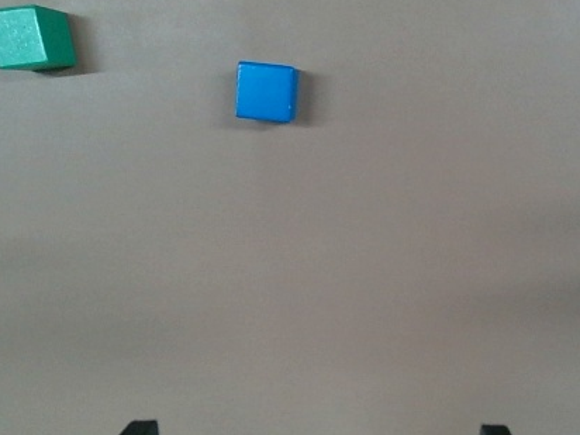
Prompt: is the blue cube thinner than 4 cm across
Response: nope

